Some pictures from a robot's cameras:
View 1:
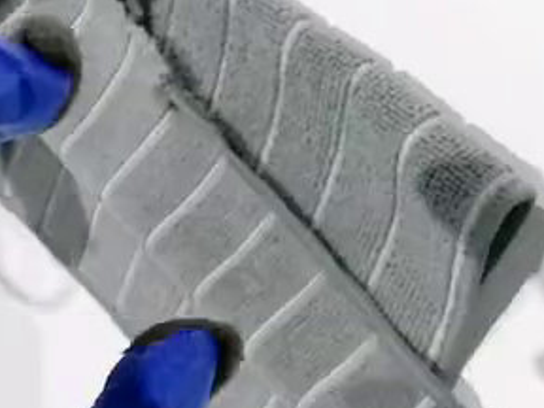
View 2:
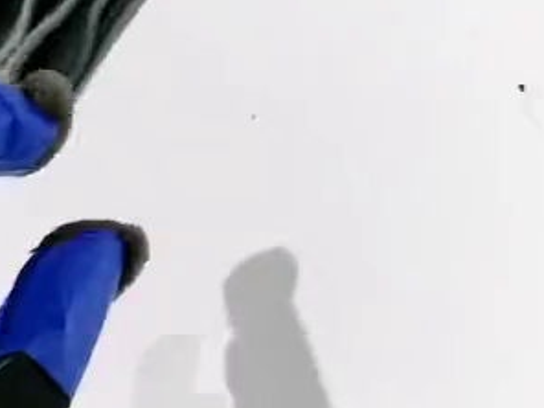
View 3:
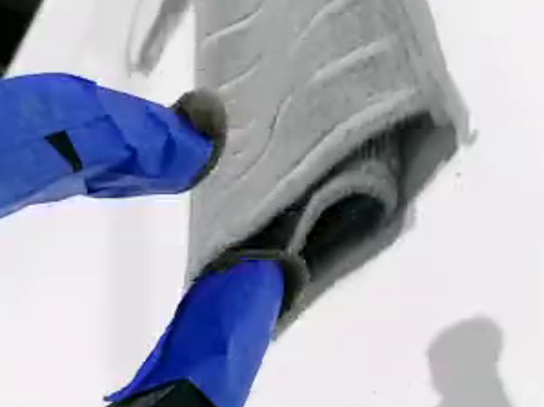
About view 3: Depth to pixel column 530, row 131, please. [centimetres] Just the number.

14.8

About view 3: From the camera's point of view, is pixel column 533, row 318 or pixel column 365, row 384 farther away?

pixel column 365, row 384

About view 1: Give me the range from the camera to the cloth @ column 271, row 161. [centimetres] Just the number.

23.8

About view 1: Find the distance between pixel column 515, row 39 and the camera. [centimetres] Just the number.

19.6

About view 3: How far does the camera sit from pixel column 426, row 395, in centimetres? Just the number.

15.5

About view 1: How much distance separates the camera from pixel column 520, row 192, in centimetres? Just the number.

19.5

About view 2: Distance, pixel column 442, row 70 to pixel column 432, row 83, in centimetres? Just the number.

0.2

